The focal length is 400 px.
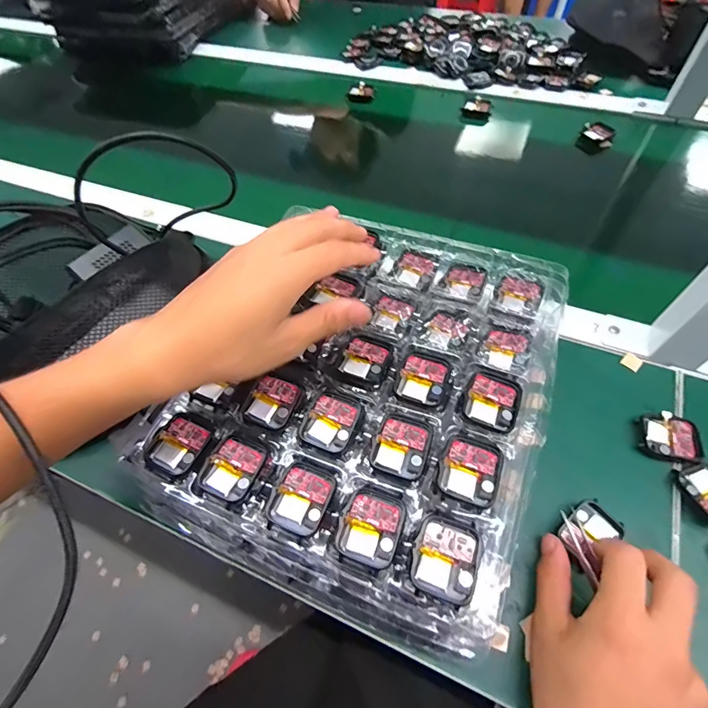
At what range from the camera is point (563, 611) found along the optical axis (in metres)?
0.256

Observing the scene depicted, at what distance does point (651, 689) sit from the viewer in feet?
0.704

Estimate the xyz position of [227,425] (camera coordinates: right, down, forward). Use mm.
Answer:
(-93, 53, 294)

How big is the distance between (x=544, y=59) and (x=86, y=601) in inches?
56.25

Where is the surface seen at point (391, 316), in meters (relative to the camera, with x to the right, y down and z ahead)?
(0.033, -0.033, 0.349)

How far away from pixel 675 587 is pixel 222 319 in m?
0.314

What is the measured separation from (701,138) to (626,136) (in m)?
0.101

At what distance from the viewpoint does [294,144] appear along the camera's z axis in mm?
1335

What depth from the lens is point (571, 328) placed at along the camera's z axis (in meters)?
0.405

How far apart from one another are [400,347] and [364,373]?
0.038 meters

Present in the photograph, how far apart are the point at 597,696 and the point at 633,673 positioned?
0.023m

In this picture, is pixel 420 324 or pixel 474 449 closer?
pixel 474 449

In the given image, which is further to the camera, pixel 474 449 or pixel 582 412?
pixel 582 412

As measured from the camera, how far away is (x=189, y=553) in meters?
0.972

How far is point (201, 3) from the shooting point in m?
0.791

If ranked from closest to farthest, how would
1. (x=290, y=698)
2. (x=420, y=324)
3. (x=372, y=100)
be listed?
(x=420, y=324)
(x=290, y=698)
(x=372, y=100)

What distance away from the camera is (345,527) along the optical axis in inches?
9.96

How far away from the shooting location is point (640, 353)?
37.7 centimetres

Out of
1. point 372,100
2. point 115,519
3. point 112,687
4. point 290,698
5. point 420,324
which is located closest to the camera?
point 420,324

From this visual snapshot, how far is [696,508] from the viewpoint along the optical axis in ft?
1.002

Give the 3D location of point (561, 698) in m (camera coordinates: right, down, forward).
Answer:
(0.118, 0.196, 0.229)

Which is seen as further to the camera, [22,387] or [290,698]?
[290,698]

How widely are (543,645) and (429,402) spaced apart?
166mm
